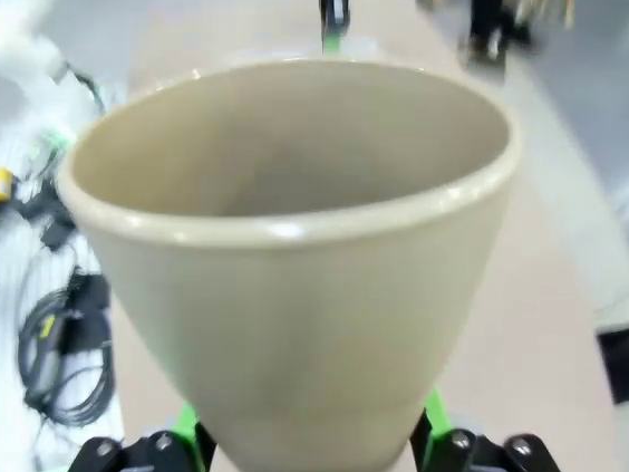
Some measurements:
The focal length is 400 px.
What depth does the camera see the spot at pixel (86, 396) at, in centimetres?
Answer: about 54.7 cm
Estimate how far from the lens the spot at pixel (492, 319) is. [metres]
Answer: about 0.439 m
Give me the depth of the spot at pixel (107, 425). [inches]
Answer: about 20.9 in
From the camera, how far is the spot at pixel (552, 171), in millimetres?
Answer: about 1570 mm
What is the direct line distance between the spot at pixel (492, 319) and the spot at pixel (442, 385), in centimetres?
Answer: about 10.0 cm
